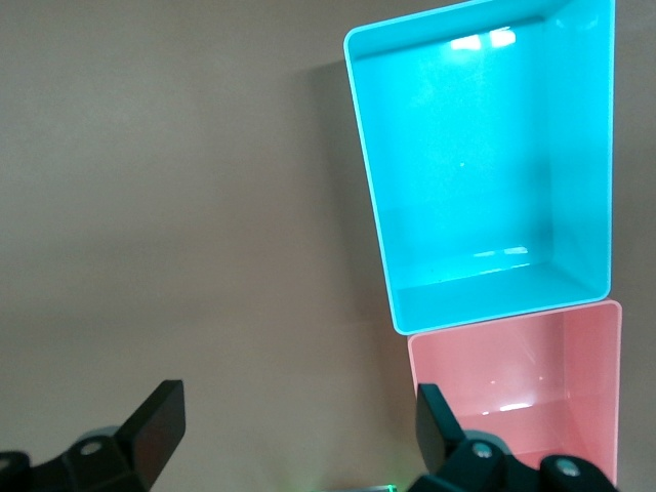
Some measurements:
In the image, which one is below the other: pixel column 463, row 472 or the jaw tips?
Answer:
pixel column 463, row 472
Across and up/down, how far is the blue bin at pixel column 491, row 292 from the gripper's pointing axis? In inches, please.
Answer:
right: 8.5 in / down: 1.4 in
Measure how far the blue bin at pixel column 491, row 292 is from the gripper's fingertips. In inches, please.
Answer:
15.5 in
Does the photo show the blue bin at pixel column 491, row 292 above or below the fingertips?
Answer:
above
